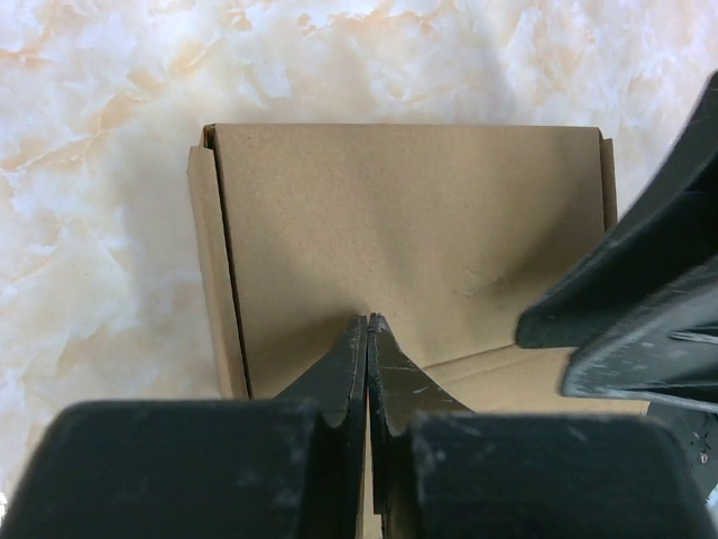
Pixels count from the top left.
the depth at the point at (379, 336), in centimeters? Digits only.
12.1
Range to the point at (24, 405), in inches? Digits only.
5.9
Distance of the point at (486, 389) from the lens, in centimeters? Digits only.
17.5
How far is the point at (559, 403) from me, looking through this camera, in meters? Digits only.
0.192
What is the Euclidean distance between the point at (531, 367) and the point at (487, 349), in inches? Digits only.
1.0
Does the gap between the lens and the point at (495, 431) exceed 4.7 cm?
no
